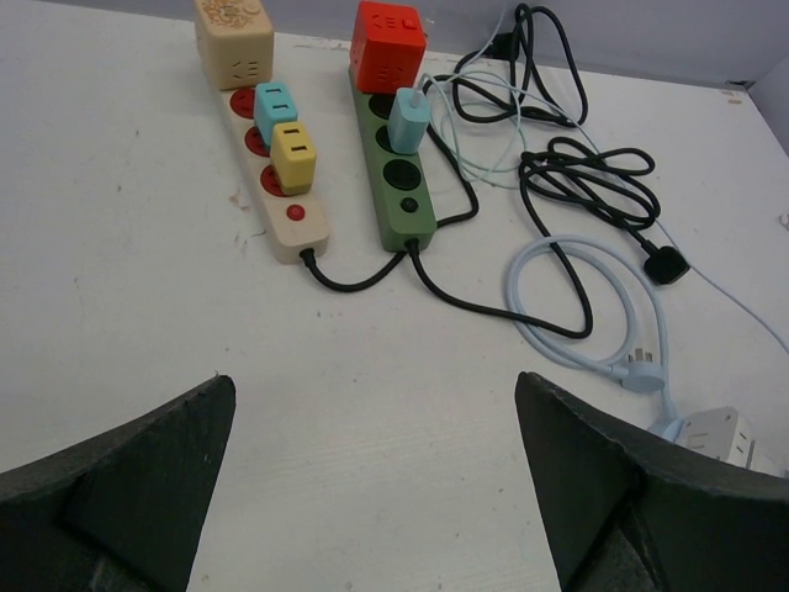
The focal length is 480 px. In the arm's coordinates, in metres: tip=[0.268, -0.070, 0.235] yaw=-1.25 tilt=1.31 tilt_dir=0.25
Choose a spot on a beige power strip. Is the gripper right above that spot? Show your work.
Beige power strip: at (294, 218)
Where the gripper would land: (307, 470)
Error right in the image ~ -0.031 m
Error up in the image ~ 0.194 m
Image right, in the arm's axes = (cos(yaw), sin(yaw)) = (cos(-1.25), sin(-1.25)) = (0.315, -0.949)
Image up, in the arm's axes = (-sin(yaw), cos(yaw)) = (0.949, 0.315)
Move = error right * image right + error up * image up = -0.031 * (0.315, -0.949) + 0.194 * (0.949, 0.315) = (0.174, 0.091) m
New position = tip + move = (0.268, -0.070) + (0.174, 0.091) = (0.442, 0.021) m
Distance to move = sqrt(0.174**2 + 0.091**2) = 0.196 m
Lined up (within 0.02 m)? 0.196 >= 0.02, so no
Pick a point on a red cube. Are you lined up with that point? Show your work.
Red cube: at (387, 46)
Where the gripper would land: (307, 470)
Error right in the image ~ 0.034 m
Error up in the image ~ 0.362 m
Image right, in the arm's axes = (cos(yaw), sin(yaw)) = (cos(-1.25), sin(-1.25)) = (0.315, -0.949)
Image up, in the arm's axes = (-sin(yaw), cos(yaw)) = (0.949, 0.315)
Move = error right * image right + error up * image up = 0.034 * (0.315, -0.949) + 0.362 * (0.949, 0.315) = (0.354, 0.082) m
New position = tip + move = (0.268, -0.070) + (0.354, 0.082) = (0.622, 0.012) m
Distance to move = sqrt(0.354**2 + 0.082**2) = 0.363 m
Lined up (within 0.02 m)? 0.363 >= 0.02, so no
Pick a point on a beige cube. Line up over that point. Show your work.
Beige cube: at (234, 30)
Where the gripper would land: (307, 470)
Error right in the image ~ -0.097 m
Error up in the image ~ 0.330 m
Image right, in the arm's axes = (cos(yaw), sin(yaw)) = (cos(-1.25), sin(-1.25)) = (0.315, -0.949)
Image up, in the arm's axes = (-sin(yaw), cos(yaw)) = (0.949, 0.315)
Move = error right * image right + error up * image up = -0.097 * (0.315, -0.949) + 0.330 * (0.949, 0.315) = (0.283, 0.196) m
New position = tip + move = (0.268, -0.070) + (0.283, 0.196) = (0.551, 0.126) m
Distance to move = sqrt(0.283**2 + 0.196**2) = 0.344 m
Lined up to begin with (within 0.02 m)? 0.344 >= 0.02, so no
